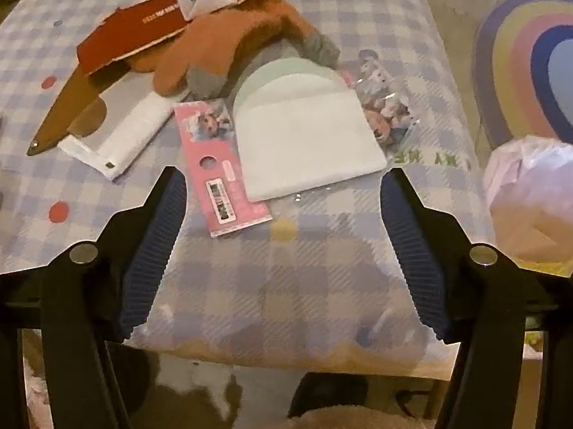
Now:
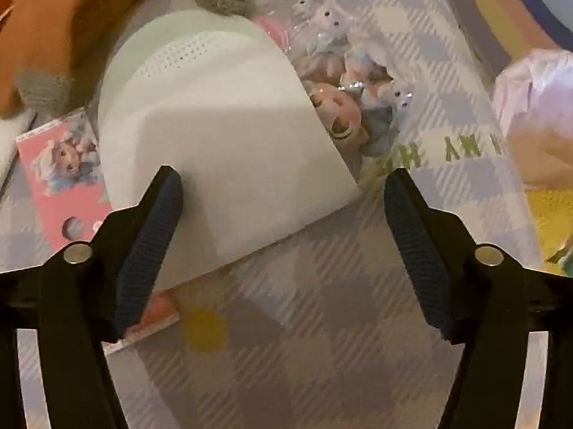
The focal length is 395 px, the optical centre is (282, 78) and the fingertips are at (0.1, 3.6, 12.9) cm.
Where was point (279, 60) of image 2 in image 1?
[350, 92]
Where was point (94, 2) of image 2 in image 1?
[245, 40]
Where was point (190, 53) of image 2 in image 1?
[299, 81]
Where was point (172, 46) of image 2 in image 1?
[290, 76]
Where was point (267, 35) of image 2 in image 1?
[343, 81]
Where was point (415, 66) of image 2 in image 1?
[425, 111]
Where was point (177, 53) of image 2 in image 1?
[292, 81]
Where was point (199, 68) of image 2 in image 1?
[304, 89]
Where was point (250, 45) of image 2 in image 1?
[334, 82]
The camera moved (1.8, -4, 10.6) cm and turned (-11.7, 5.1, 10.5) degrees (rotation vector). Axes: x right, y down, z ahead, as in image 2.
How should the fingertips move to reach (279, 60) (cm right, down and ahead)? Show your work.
In image 1: (350, 92)
Lens distortion: small
With the camera's turn undone = (350, 92) rotated by (11.7, -5.1, -10.5) degrees = (309, 2)
Parallax in y = 2 - 60 = -58 px
Pixels from centre = 2 - 78 = -76 px
Depth = (focal length * move down - pixels from centre * move ahead) / parallax = (395 * (-4) - (-76) * 10.6) / (-58) = (-1580 - (-805.6)) / (-58) = -774.4 / (-58) = 13.4 cm
Right of the camera = (x - centre x) * depth / focal length = (279 - 282) * 13.4 / 395 = -0.1 cm
Down from the camera = (y - centre y) * depth / focal length = (60 - 78) * 13.4 / 395 = -0.6 cm
From the fingertips = (right, down, depth) - fingertips = (-0.1, -0.6, 13.4) - (0.1, 3.6, 12.9) = (-0.2, -4.2, 0.5) cm
Would the fingertips close on that exact spot? no
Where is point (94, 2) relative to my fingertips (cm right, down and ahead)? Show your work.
In image 1: (245, 40)
Lens distortion: too large to triangulate
Depth by eye ~ 13.5 cm
Right of the camera ~ -7.1 cm
Down from the camera ~ -2.9 cm
From the fingertips = (right, down, depth) - fingertips = (-7.1, -2.9, 13.5) - (0.1, 3.6, 12.9) = (-7.2, -6.5, 0.6) cm
Would the fingertips close on that exact spot? no
